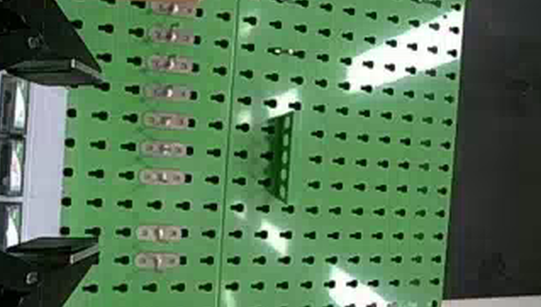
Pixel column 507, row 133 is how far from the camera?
904 millimeters.

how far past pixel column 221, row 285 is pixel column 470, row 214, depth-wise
203 millimeters.

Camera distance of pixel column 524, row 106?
911 millimeters.

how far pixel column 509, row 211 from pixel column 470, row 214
110 millimeters.

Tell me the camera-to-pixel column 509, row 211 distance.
928 millimeters.

